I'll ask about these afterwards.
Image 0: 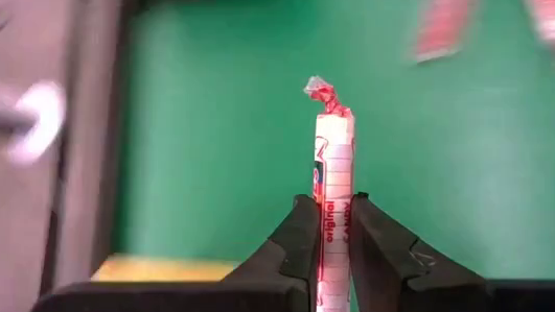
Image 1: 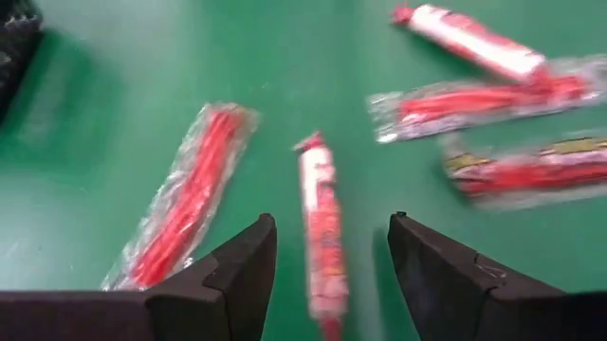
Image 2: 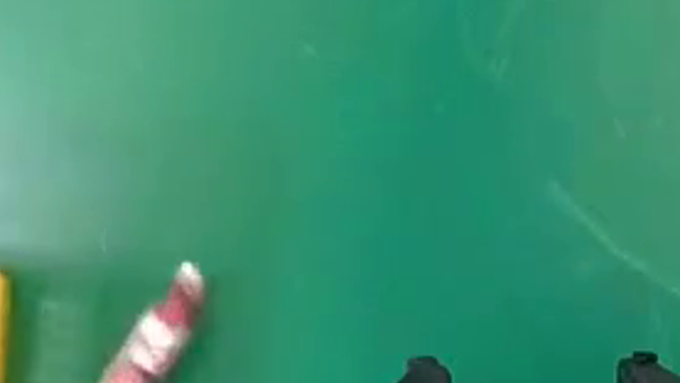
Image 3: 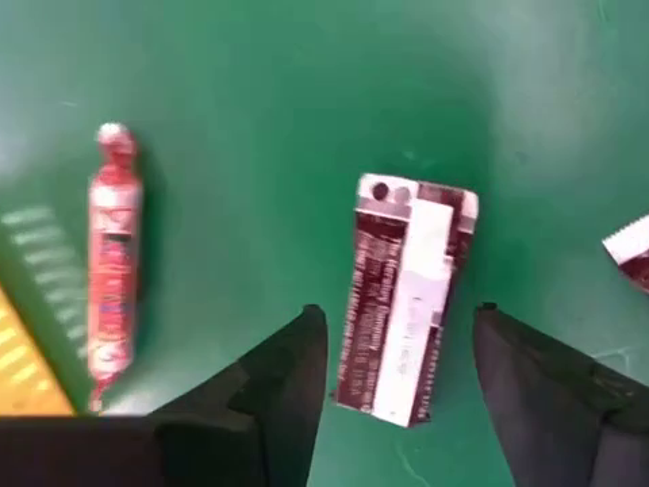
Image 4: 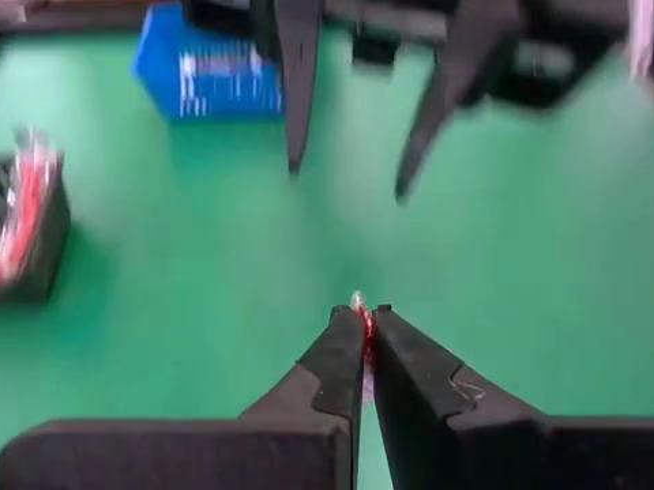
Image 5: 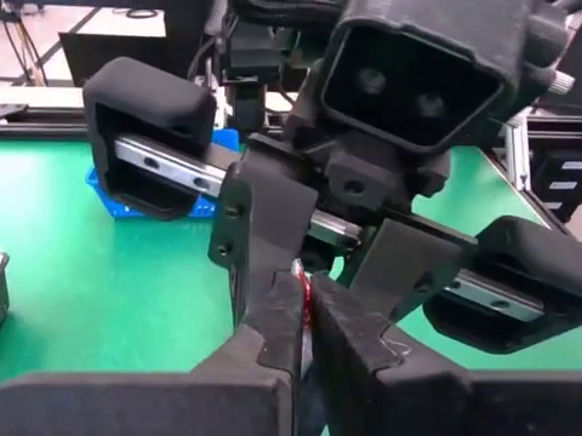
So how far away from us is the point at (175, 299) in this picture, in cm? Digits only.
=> 34.6
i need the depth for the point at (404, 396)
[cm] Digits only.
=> 4.7
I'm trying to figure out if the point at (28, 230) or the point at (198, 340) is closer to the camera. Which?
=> point at (198, 340)
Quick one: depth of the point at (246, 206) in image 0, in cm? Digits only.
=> 24.8
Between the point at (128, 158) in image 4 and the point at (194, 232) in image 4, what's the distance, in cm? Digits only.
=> 11.0
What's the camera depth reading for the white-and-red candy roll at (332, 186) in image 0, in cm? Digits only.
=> 10.1
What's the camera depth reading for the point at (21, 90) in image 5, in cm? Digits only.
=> 60.6
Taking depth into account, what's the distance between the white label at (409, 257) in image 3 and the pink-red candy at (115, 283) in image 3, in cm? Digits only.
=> 8.7
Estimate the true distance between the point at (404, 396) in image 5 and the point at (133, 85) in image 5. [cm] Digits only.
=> 11.5
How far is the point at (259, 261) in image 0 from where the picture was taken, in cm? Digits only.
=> 6.6
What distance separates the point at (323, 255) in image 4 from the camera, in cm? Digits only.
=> 33.5
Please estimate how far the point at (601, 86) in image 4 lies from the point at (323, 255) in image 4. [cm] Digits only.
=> 37.7
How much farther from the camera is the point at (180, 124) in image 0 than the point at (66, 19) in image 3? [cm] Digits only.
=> 15.1
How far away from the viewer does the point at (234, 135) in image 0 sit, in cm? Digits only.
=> 26.0
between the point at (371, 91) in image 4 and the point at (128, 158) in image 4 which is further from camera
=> point at (371, 91) in image 4
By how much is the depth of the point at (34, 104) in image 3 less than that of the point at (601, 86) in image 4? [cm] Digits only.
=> 34.0
